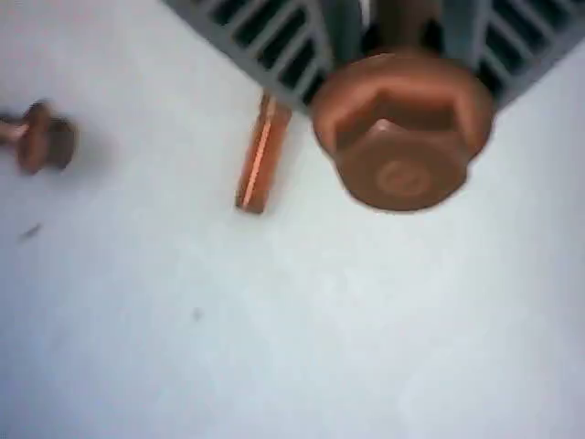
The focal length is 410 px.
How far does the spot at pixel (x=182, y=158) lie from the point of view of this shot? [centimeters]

26.8 cm

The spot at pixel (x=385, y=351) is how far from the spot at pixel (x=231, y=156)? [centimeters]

16.0 cm

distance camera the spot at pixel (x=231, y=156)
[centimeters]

26.3 cm

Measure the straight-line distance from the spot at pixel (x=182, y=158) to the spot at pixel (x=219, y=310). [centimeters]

10.5 cm

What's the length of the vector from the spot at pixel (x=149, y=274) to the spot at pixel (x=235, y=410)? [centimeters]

11.2 cm

